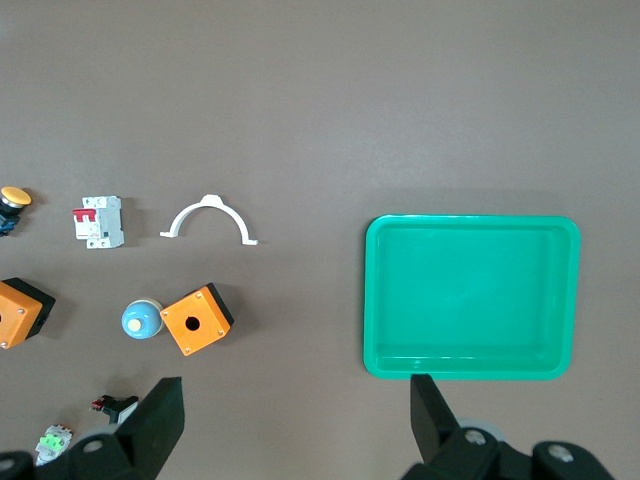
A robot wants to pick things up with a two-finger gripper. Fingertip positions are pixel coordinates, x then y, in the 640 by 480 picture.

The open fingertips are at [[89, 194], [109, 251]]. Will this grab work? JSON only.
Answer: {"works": true}

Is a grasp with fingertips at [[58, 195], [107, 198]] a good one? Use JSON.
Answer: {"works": false, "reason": "slips"}

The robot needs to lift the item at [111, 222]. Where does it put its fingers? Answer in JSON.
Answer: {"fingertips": [[90, 193], [108, 251]]}

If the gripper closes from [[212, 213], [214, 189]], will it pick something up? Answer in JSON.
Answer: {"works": true}

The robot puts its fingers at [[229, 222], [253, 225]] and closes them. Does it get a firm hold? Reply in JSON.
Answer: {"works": true}

